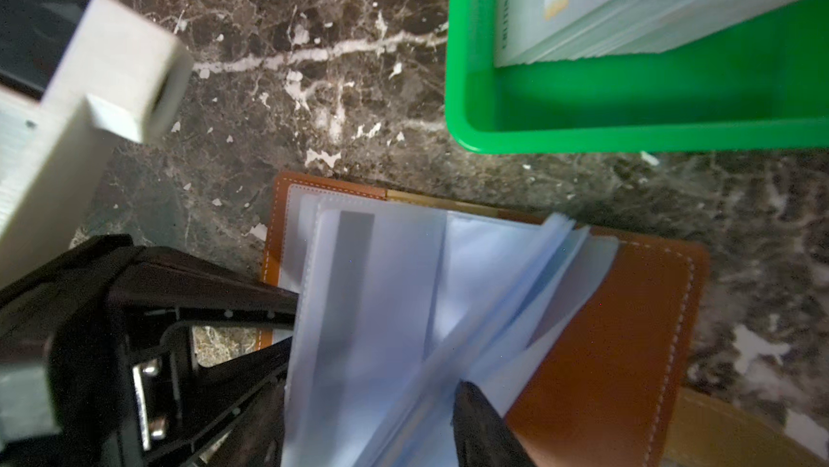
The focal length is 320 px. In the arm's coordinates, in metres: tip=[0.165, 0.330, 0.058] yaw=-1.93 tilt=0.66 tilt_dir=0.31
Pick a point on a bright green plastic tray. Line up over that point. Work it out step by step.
Bright green plastic tray: pixel (742, 89)
Spot straight below the gripper: (412, 348)
Gap right in the picture ≈ 0.101 m
Gap up in the picture ≈ 0.085 m
Picture right, in the arm's axes = (cos(yaw), sin(yaw)) = (cos(-1.93), sin(-1.93)) = (-0.352, -0.936)
Picture up, in the arm's axes = (-sin(yaw), cos(yaw)) = (0.936, -0.352)
Move = gap right · picture right + gap up · picture up = 0.101 · (-0.352, -0.936) + 0.085 · (0.936, -0.352) = (0.044, -0.124) m
Goal = tip + move = (0.165, 0.330) + (0.044, -0.124) = (0.209, 0.206) m
Distance to move = √(0.044² + (-0.124)²) = 0.132 m
Already lined up (within 0.02 m)? 0.132 ≥ 0.02, so no
